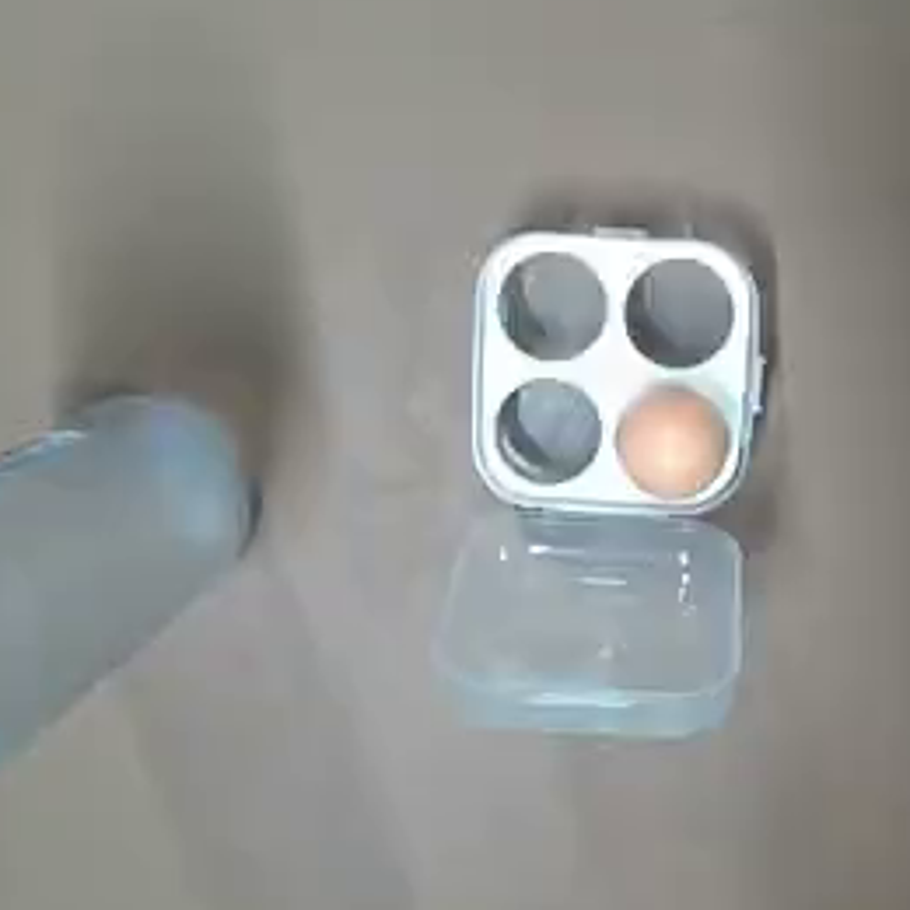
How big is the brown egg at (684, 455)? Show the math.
Real size ≈ 4.1 cm
Endpoints: (634, 405), (713, 484)
Size in pixels = sqrt((713 - 634)^2 + (484 - 405)^2) = 112 px
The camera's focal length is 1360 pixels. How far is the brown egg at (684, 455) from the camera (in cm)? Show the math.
Depth = focal length * real size / size in pixels = 1360 * 4.1 / 112 = 49.8 cm
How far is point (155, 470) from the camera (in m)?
0.493
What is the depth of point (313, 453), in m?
0.555
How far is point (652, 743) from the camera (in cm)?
57.7
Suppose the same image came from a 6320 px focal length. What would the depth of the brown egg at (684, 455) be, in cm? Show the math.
Depth = focal length * real size / size in pixels = 6320 * 4.1 / 112 = 231.4 cm
